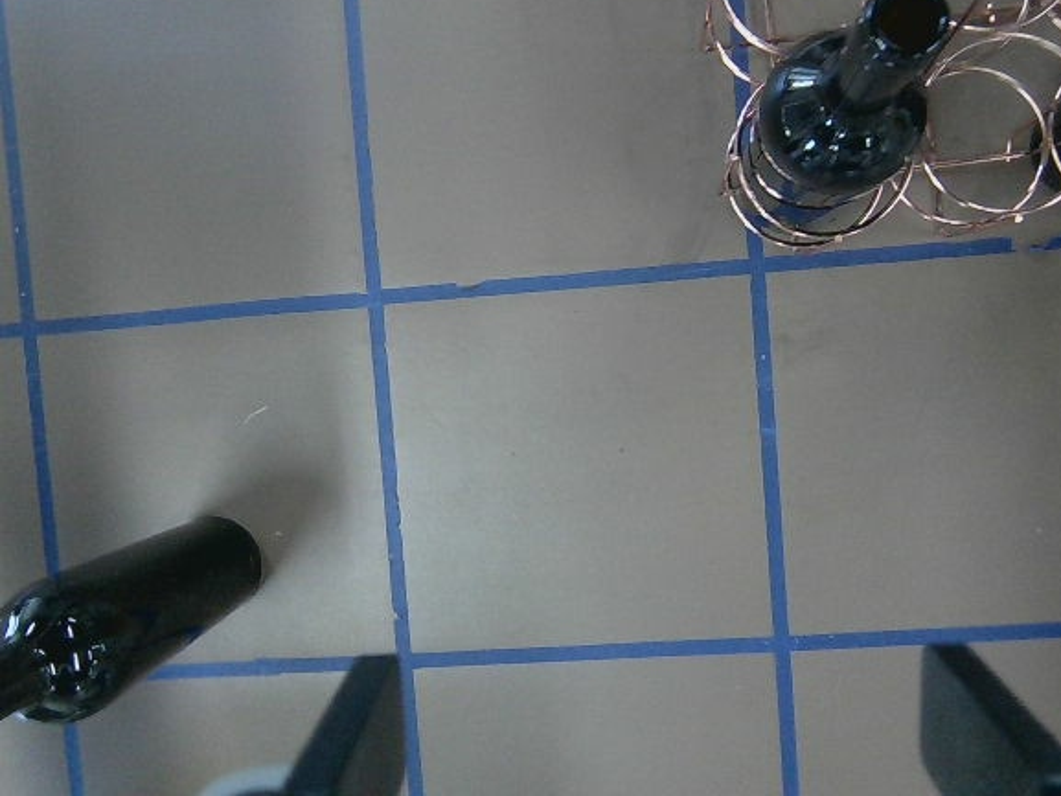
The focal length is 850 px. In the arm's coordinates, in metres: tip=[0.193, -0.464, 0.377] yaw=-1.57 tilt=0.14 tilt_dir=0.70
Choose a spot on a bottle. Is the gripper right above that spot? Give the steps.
Bottle: pixel (87, 629)
Spot straight below the gripper: (667, 452)
Error right in the picture ≈ -0.278 m
Error up in the picture ≈ -0.067 m
Picture right, in the arm's axes = (cos(yaw), sin(yaw)) = (cos(-1.57), sin(-1.57)) = (0.001, -1.000)
Picture up, in the arm's axes = (-sin(yaw), cos(yaw)) = (1.000, 0.001)
Move = error right · picture right + error up · picture up = -0.278 · (0.001, -1.000) + (-0.067) · (1.000, 0.001) = (-0.067, 0.278) m
New position = tip + move = (0.193, -0.464) + (-0.067, 0.278) = (0.126, -0.186) m
Distance to move = √((-0.067)² + 0.278²) = 0.286 m
Lined up (within 0.02 m)? 0.286 ≥ 0.02, so no
